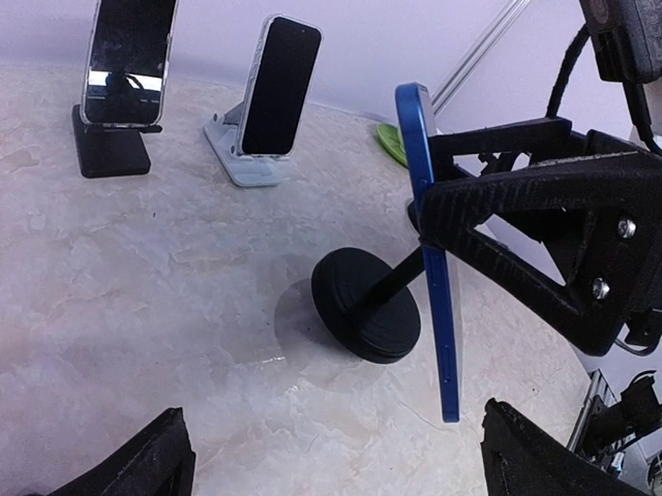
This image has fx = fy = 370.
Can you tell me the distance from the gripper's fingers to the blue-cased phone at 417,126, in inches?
3.6
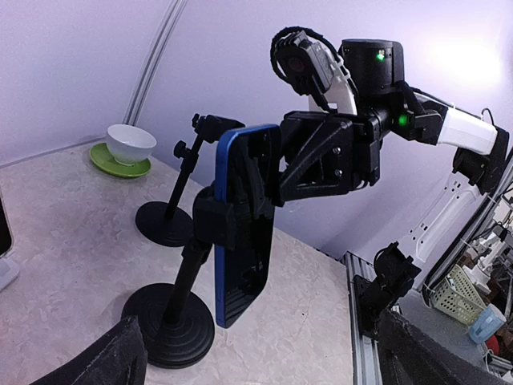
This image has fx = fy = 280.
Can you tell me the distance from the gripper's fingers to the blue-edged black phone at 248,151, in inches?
4.1
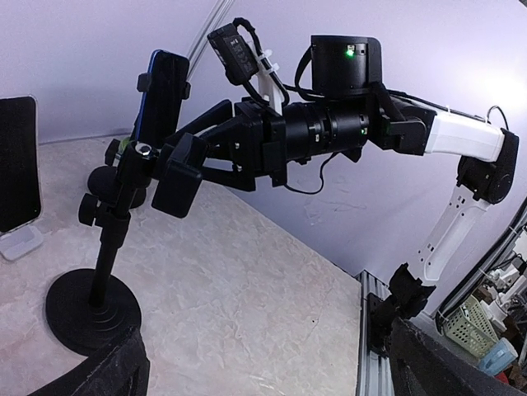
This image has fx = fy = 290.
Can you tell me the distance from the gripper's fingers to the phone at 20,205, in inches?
12.8
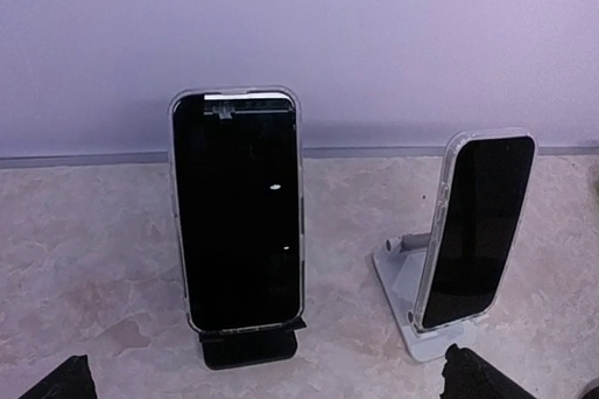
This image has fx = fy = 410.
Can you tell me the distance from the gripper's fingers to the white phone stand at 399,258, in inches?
11.0
